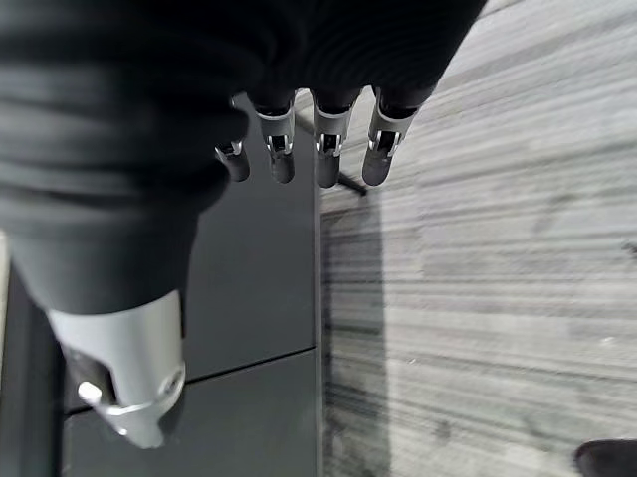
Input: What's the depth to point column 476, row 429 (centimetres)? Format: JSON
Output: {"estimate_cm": 55.3}
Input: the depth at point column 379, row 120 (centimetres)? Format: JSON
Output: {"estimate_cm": 12.6}
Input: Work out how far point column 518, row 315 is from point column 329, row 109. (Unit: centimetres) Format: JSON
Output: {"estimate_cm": 55.7}
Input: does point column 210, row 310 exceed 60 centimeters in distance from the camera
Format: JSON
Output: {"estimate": false}
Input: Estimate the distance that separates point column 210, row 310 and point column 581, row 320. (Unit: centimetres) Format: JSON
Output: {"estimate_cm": 54.9}
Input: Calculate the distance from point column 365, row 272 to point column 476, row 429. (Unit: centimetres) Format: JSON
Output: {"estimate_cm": 34.9}
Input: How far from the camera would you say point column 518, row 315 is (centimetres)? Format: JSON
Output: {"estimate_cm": 53.4}
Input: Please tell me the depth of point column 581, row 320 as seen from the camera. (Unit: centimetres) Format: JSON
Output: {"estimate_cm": 48.4}
